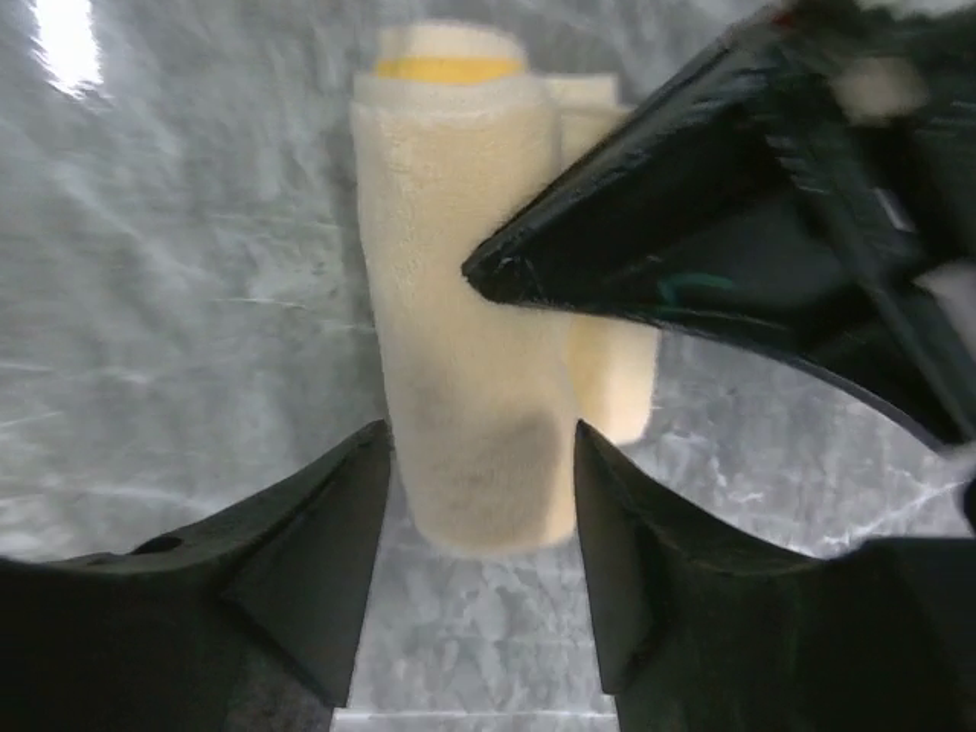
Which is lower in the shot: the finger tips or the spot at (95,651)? the spot at (95,651)
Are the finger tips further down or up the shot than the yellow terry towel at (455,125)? down
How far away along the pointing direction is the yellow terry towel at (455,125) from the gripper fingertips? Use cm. roughly 5.0 cm
